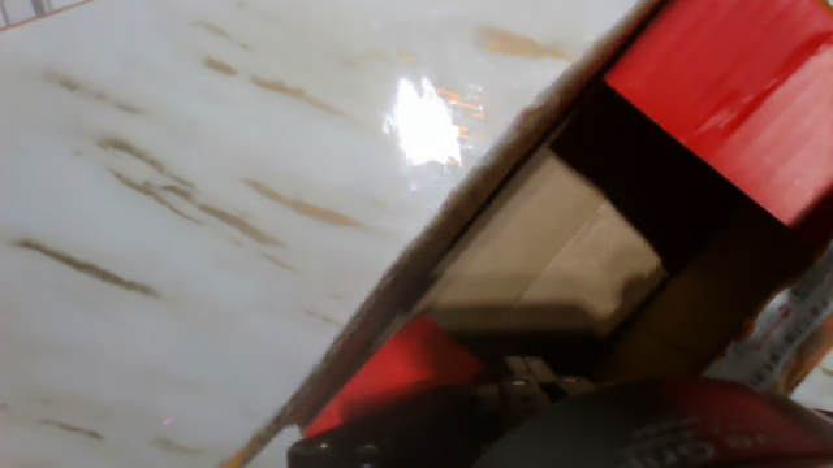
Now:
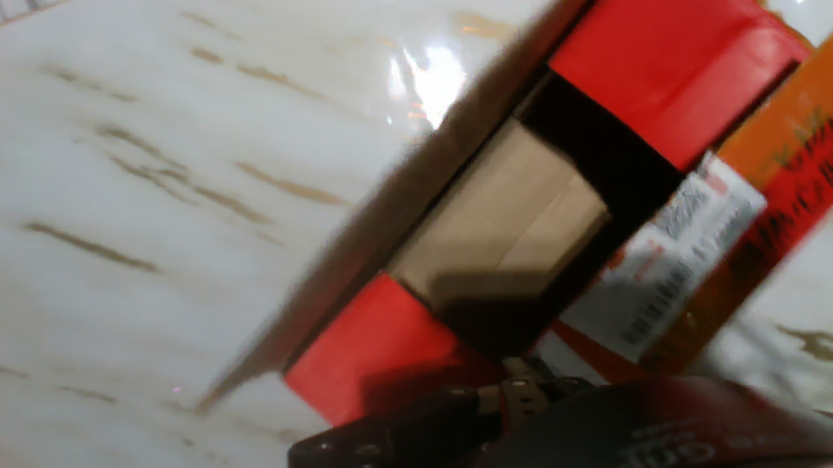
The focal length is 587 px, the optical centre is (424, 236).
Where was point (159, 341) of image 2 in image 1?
[153, 370]
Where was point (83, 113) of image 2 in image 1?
[85, 124]
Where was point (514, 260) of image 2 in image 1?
[540, 292]
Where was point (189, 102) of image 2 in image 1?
[198, 115]
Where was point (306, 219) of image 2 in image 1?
[317, 241]
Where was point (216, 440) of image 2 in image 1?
out of view
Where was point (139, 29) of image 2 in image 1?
[149, 37]
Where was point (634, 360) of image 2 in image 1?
hidden
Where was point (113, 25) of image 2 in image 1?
[122, 33]
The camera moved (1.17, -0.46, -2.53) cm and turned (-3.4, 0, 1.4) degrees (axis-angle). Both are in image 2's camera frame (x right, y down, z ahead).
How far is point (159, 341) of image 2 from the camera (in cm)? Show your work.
Match in image 1: (153, 370)
Lens distortion: small
Corrected for the turn = (153, 370) rotated by (3.4, 0, -1.4) degrees = (159, 340)
Shift in y = 340 - 341 = -1 px, too small to triangulate
Depth by eye: about 38.0 cm
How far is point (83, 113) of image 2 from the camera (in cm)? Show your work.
Match in image 1: (85, 124)
Lens distortion: small
Corrected for the turn = (85, 124) rotated by (3.4, 0, -1.4) degrees = (78, 96)
Shift in y = 96 - 113 = -17 px
Pixels from centre = 96 - 236 = -140 px
Depth = (focal length * move down - pixels from centre * move ahead) / shift = (587 * (-0.46) - (-140) * (-2.53)) / (-17) = (-270.02 - 354.2) / (-17) = -624.22 / (-17) = 36.7 cm
